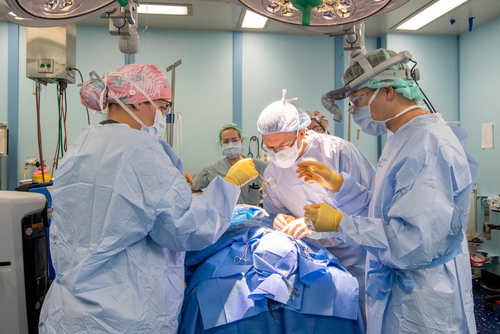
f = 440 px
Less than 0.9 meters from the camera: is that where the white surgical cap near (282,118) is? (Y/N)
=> N.
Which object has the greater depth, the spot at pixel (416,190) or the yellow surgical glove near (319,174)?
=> The yellow surgical glove near (319,174).
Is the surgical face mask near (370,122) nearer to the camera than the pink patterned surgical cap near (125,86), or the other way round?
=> The pink patterned surgical cap.
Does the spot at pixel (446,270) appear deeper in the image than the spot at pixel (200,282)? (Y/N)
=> N.
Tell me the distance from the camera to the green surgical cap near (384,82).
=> 1.35 meters.
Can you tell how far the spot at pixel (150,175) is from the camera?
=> 1.19 meters.
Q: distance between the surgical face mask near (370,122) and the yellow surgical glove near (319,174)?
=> 0.27 meters.
